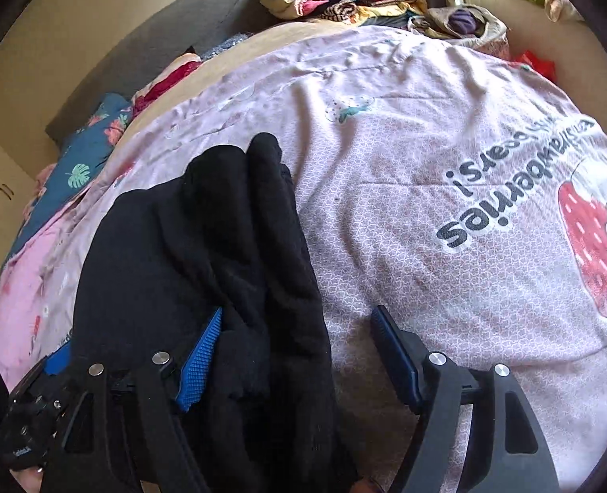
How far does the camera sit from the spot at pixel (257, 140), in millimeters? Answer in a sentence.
The spot at pixel (257, 140) appears at a camera distance of 143 mm.
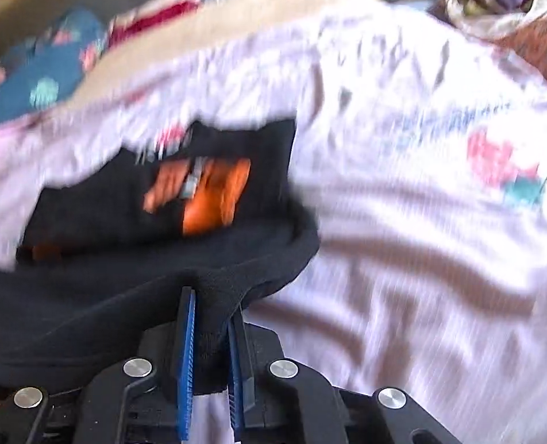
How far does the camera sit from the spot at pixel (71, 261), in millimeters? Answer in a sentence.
The spot at pixel (71, 261) appears at a camera distance of 337 mm.
